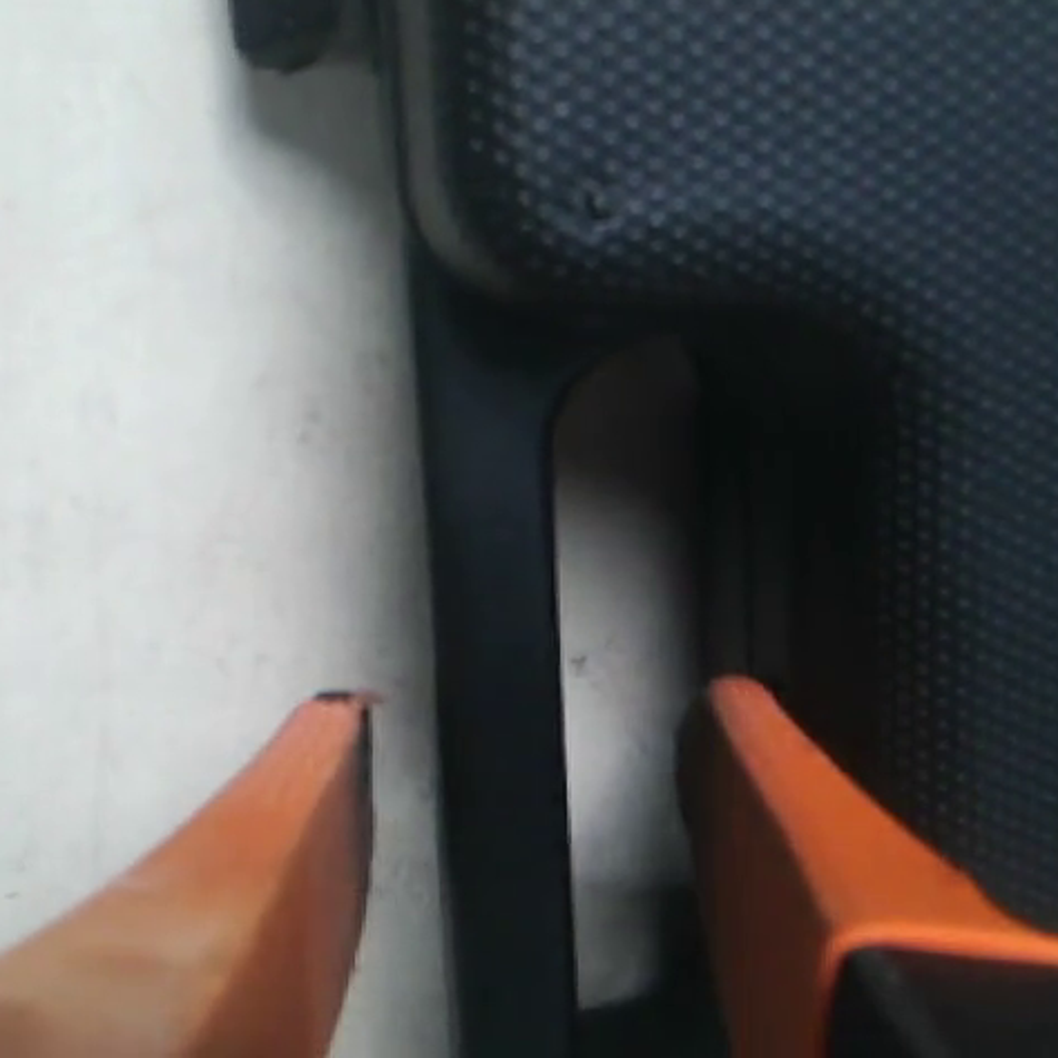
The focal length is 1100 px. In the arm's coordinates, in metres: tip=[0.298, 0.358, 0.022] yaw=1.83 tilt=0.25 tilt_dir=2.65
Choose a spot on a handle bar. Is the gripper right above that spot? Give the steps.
Handle bar: pixel (492, 545)
Spot straight below the gripper: (539, 764)
Offset right in the picture ≈ -0.006 m
Offset up in the picture ≈ 0.025 m
Picture right, in the arm's axes = (cos(yaw), sin(yaw)) = (cos(1.83), sin(1.83)) = (-0.256, 0.967)
Picture up, in the arm's axes = (-sin(yaw), cos(yaw)) = (-0.967, -0.256)
Move = offset right × picture right + offset up × picture up = -0.006 × (-0.256, 0.967) + 0.025 × (-0.967, -0.256) = (-0.023, -0.012) m
Goal = tip + move = (0.298, 0.358) + (-0.023, -0.012) = (0.275, 0.346) m
Distance to move = √((-0.023)² + (-0.012)²) = 0.026 m
Lined up (within 0.02 m)? 0.026 ≥ 0.02, so no
